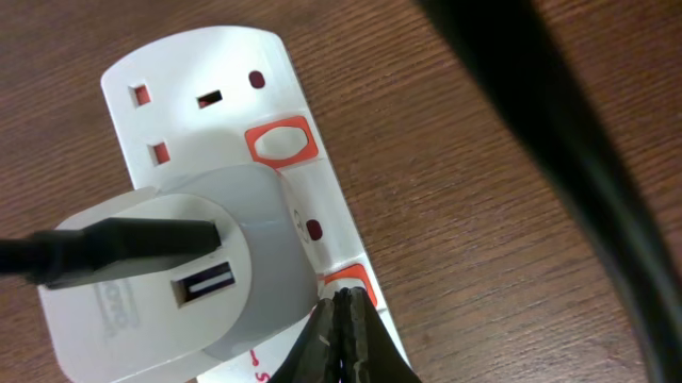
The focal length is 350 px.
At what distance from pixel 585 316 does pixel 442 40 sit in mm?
120

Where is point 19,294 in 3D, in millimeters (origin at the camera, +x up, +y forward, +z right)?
(-43, 143, -132)

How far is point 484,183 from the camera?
135 mm

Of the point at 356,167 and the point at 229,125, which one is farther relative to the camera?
the point at 356,167

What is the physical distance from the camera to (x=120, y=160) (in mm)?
145

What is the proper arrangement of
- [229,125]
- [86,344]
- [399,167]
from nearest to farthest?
[86,344] → [229,125] → [399,167]

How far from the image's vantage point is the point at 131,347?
7.7cm

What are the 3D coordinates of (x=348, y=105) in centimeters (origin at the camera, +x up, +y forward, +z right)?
(3.5, 14.1, 0.5)

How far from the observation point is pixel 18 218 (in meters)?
0.146

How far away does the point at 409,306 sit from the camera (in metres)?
0.132

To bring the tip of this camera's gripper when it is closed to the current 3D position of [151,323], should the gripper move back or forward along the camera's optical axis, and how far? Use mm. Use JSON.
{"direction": "back", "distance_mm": 17}

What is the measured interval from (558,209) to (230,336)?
125mm

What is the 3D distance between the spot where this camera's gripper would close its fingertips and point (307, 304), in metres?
0.014

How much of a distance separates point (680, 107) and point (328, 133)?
0.137 metres

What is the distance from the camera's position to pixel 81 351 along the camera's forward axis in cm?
7.8

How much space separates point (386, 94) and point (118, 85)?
0.324 feet

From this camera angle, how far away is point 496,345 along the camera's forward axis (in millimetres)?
129

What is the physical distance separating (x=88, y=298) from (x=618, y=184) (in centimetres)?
17.6

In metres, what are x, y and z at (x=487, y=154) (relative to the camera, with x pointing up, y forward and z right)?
(0.014, 0.136, 0.059)

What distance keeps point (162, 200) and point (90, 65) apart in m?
0.113

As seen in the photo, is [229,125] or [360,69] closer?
[229,125]

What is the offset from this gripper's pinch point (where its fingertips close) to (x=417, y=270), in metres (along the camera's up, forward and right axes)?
(0.004, 0.039, 0.031)

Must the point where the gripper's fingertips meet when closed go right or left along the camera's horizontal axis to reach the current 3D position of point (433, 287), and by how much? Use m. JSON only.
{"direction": "right", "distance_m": 0.037}

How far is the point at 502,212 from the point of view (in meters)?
0.134

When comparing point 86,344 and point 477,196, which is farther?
point 477,196

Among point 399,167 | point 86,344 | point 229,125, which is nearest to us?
point 86,344

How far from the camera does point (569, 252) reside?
5.15 inches
